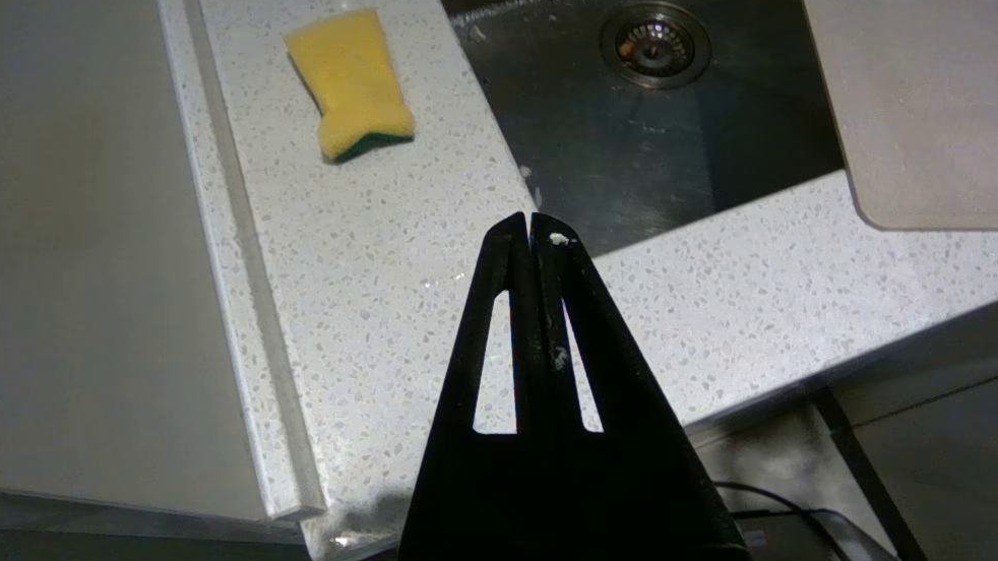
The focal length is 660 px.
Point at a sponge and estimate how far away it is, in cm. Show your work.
Pixel: (337, 46)
Edges: (314, 97), (392, 71)
Apparent span = √((392 − 314)² + (97 − 71)²) = 82 px
Actual span ≈ 4.9 cm
Distance from the camera = focal length × actual span / apparent span = 660 × 4.9 / 82 = 39.4 cm
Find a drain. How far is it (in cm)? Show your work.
Pixel: (653, 36)
Edges: (601, 45), (709, 45)
Apparent span = 709 − 601 = 108 px
Actual span ≈ 11.8 cm
Distance from the camera = focal length × actual span / apparent span = 660 × 11.8 / 108 = 72.1 cm
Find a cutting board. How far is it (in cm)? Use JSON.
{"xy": [965, 5], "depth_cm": 43.6}
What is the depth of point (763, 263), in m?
0.358
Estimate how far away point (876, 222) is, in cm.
36.5
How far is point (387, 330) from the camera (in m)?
0.347
